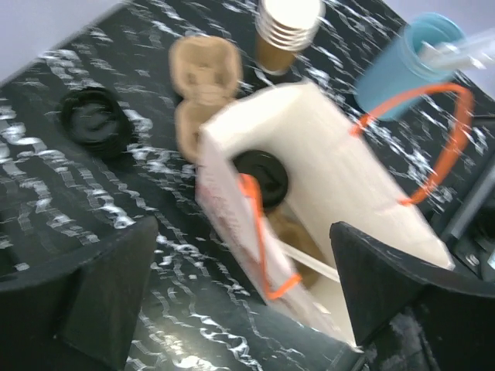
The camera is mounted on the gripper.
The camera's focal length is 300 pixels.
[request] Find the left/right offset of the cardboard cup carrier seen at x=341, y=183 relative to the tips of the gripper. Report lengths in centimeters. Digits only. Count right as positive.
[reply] 10.3
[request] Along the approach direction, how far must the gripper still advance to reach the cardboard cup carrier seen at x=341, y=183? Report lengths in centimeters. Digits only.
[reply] 13.8
